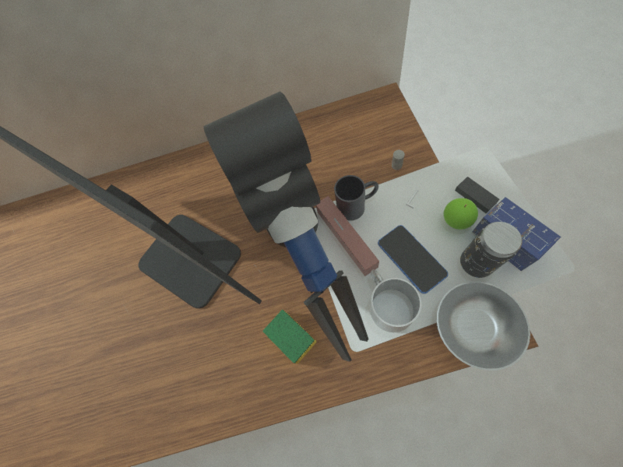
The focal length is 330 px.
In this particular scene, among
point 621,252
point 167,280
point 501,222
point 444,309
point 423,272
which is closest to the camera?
point 501,222

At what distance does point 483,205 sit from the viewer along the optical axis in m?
0.725

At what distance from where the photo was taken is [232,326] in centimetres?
71.5

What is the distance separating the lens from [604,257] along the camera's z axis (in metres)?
1.322

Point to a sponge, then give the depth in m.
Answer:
(289,336), 0.653 m

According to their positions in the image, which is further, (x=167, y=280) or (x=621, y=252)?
(x=621, y=252)

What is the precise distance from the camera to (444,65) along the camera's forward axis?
1.837 metres

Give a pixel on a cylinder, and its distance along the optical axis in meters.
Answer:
[398,159], 0.775 meters

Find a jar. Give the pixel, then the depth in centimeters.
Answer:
(491, 249), 56.5 centimeters

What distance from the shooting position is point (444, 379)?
123.0cm

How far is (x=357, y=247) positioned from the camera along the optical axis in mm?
698

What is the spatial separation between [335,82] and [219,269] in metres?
0.669

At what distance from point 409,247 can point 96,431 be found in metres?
0.754

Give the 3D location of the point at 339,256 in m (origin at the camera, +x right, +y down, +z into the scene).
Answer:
(0.065, 0.052, 0.744)

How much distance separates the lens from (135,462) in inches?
25.04

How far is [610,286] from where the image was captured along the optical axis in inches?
50.29

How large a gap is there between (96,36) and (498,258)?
85.2 centimetres

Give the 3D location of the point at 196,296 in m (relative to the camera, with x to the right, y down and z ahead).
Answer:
(-0.261, 0.144, 0.743)

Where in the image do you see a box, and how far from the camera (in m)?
(347, 236), 0.711 m

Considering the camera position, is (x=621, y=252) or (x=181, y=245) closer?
(x=181, y=245)

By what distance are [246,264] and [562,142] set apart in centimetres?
163.1
